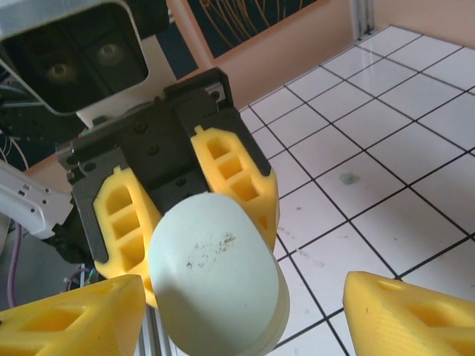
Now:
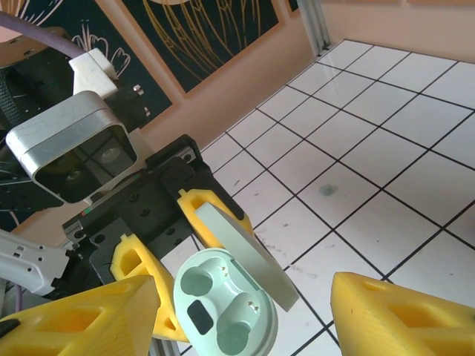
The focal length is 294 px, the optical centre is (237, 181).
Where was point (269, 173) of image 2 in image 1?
[288, 154]
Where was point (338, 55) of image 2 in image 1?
[380, 41]
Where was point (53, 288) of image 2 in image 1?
[53, 233]
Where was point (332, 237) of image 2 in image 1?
[347, 228]
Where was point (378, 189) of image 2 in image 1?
[403, 185]
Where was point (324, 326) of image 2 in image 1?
[325, 317]
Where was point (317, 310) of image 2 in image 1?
[319, 299]
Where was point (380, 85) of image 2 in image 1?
[422, 78]
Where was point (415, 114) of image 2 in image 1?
[458, 113]
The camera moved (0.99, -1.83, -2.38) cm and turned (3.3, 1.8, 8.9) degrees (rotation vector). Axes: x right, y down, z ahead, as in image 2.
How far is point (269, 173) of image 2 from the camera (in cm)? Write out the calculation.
In image 1: (288, 154)
Lens distortion: small
Without the rotation = (288, 154) rotated by (-3.3, -1.8, -8.9) degrees = (275, 164)
Shift in y = 164 − 173 = -9 px, too small to triangulate
Depth by eye ≈ 58.9 cm
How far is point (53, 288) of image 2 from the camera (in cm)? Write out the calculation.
In image 1: (53, 233)
Lens distortion: small
Without the rotation = (53, 233) rotated by (-3.3, -1.8, -8.9) degrees = (49, 282)
Shift in y = 282 − 288 = -6 px, too small to triangulate
Depth by eye ≈ 42.0 cm
